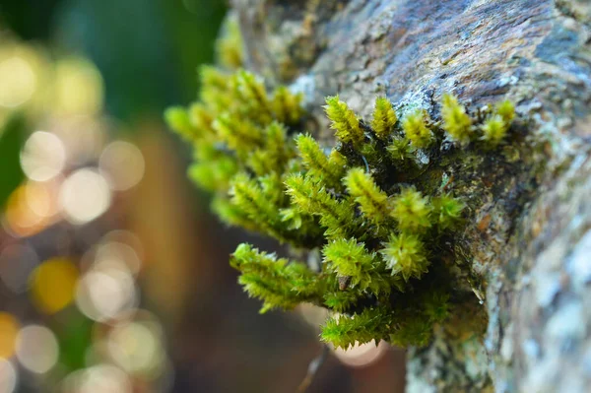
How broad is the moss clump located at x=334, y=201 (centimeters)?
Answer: 4.5 centimeters wide.
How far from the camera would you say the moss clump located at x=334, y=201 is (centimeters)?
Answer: Maybe 11.0 centimeters.
